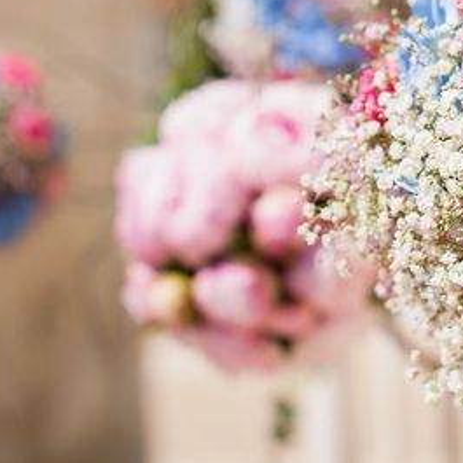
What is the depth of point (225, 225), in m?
0.98
